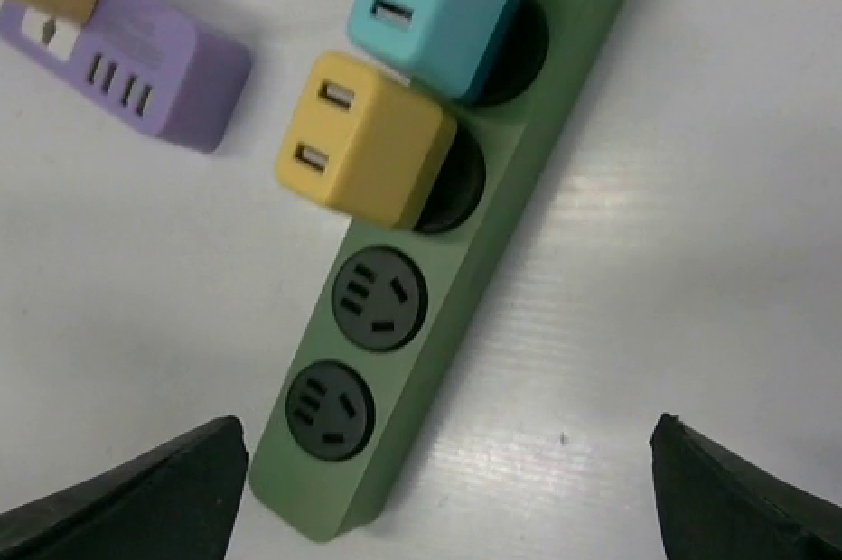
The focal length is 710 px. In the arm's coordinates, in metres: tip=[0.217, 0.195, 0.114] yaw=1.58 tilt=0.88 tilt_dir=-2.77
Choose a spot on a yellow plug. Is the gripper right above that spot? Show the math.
Yellow plug: pixel (365, 149)
Spot straight below the gripper: (577, 382)
Gap right in the image ≈ -0.041 m
Gap up in the image ≈ 0.069 m
Image right, in the arm's axes = (cos(yaw), sin(yaw)) = (cos(1.58), sin(1.58)) = (-0.009, 1.000)
Image up, in the arm's axes = (-sin(yaw), cos(yaw)) = (-1.000, -0.009)
Move = gap right × image right + gap up × image up = -0.041 × (-0.009, 1.000) + 0.069 × (-1.000, -0.009) = (-0.069, -0.042) m
New position = tip + move = (0.217, 0.195) + (-0.069, -0.042) = (0.148, 0.153) m
Length of the move = √((-0.069)² + (-0.042)²) = 0.081 m
Lined up (within 0.02 m)? 0.081 ≥ 0.02, so no
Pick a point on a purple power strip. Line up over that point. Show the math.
Purple power strip: pixel (143, 62)
Spot straight below the gripper: (577, 382)
Gap right in the image ≈ -0.167 m
Gap up in the image ≈ 0.122 m
Image right, in the arm's axes = (cos(yaw), sin(yaw)) = (cos(1.58), sin(1.58)) = (-0.009, 1.000)
Image up, in the arm's axes = (-sin(yaw), cos(yaw)) = (-1.000, -0.009)
Move = gap right × image right + gap up × image up = -0.167 × (-0.009, 1.000) + 0.122 × (-1.000, -0.009) = (-0.120, -0.168) m
New position = tip + move = (0.217, 0.195) + (-0.120, -0.168) = (0.097, 0.027) m
Length of the move = √((-0.120)² + (-0.168)²) = 0.206 m
Lined up already (within 0.02 m)? 0.206 ≥ 0.02, so no
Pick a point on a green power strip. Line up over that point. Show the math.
Green power strip: pixel (324, 497)
Spot straight below the gripper: (577, 382)
Gap right in the image ≈ -0.084 m
Gap up in the image ≈ -0.042 m
Image right, in the arm's axes = (cos(yaw), sin(yaw)) = (cos(1.58), sin(1.58)) = (-0.009, 1.000)
Image up, in the arm's axes = (-sin(yaw), cos(yaw)) = (-1.000, -0.009)
Move = gap right × image right + gap up × image up = -0.084 × (-0.009, 1.000) + (-0.042) × (-1.000, -0.009) = (0.043, -0.084) m
New position = tip + move = (0.217, 0.195) + (0.043, -0.084) = (0.260, 0.111) m
Length of the move = √(0.043² + (-0.084)²) = 0.094 m
Lined up already (within 0.02 m)? 0.094 ≥ 0.02, so no
